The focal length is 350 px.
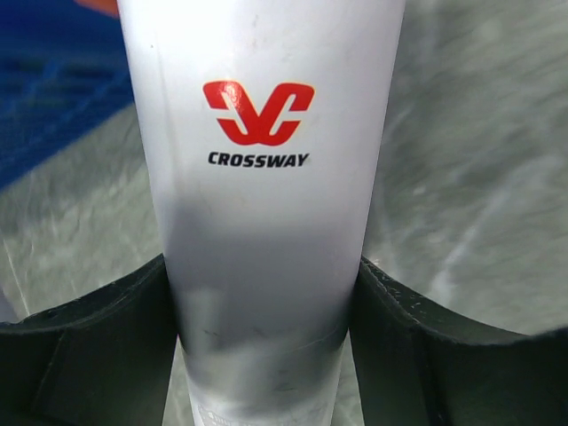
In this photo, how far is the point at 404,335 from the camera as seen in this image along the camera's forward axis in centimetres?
7.6

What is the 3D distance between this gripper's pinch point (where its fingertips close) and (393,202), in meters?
0.097

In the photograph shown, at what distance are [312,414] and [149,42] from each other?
12.3cm

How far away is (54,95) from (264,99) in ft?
0.534

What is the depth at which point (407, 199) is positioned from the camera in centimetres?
20.5

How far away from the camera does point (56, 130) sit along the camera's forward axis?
234 millimetres

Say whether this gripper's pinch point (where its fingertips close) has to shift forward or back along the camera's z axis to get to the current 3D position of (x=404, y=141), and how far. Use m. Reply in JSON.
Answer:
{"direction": "forward", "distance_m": 0.049}

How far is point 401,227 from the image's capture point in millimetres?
211

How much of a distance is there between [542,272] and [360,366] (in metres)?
0.143

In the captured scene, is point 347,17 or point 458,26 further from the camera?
point 458,26

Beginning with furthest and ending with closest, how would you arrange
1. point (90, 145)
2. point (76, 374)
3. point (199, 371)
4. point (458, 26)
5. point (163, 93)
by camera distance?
1. point (90, 145)
2. point (458, 26)
3. point (199, 371)
4. point (163, 93)
5. point (76, 374)

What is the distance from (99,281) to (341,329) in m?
0.265

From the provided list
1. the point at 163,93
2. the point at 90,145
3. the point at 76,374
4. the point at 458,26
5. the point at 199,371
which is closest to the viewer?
the point at 76,374

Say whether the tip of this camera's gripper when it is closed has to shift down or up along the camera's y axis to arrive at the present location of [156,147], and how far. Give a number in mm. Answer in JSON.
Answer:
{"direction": "up", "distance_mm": 36}

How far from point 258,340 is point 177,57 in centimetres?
7.7

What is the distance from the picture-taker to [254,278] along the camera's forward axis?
93 millimetres

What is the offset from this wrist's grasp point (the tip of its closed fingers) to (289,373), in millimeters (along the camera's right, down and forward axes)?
(8, 31, -43)

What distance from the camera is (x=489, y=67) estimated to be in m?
0.176

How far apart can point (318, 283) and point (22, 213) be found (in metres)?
0.330

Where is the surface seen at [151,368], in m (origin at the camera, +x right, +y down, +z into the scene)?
(-0.039, 0.045, 0.102)

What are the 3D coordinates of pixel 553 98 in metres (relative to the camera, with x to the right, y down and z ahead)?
(0.135, -0.058, 0.171)

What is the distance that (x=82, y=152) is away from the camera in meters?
0.275

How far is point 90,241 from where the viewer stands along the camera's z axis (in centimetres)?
29.7

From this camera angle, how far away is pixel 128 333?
8.6 centimetres

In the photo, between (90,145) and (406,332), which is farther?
(90,145)

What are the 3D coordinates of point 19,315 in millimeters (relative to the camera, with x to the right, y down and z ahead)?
(-275, 104, 358)

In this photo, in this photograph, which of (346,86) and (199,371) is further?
(199,371)
